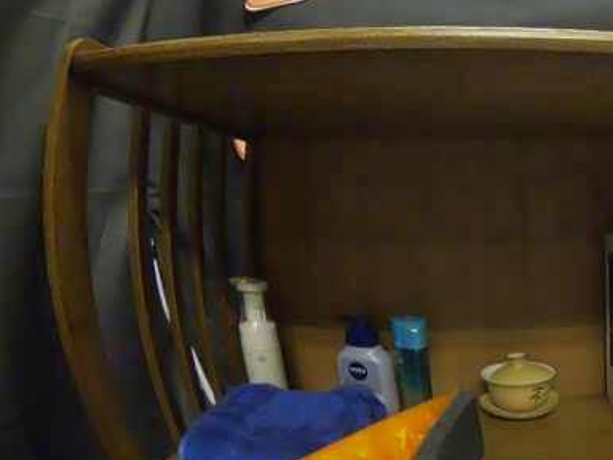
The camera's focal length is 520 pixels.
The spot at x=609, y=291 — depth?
20.6 in.
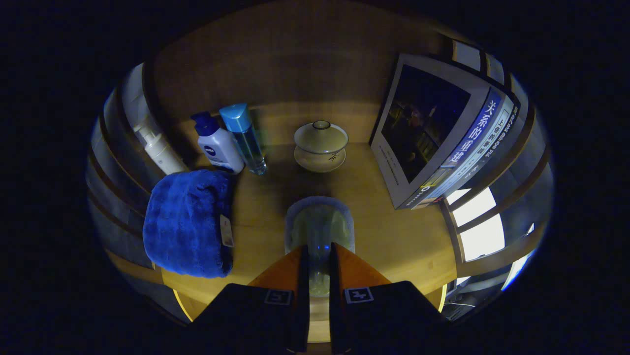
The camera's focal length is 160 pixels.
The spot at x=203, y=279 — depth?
5.9 in.
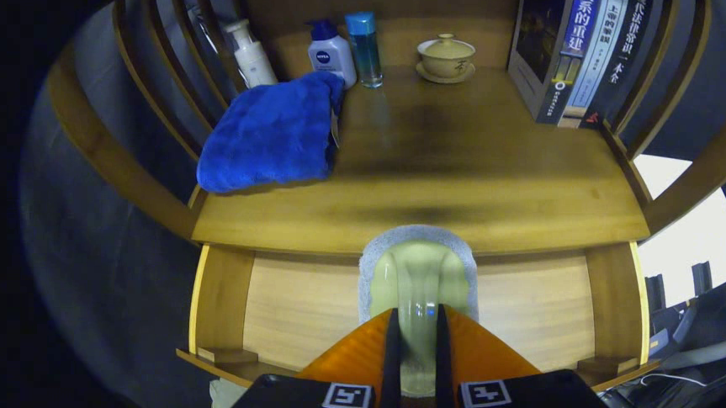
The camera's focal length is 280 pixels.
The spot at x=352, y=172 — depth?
12.0 in.
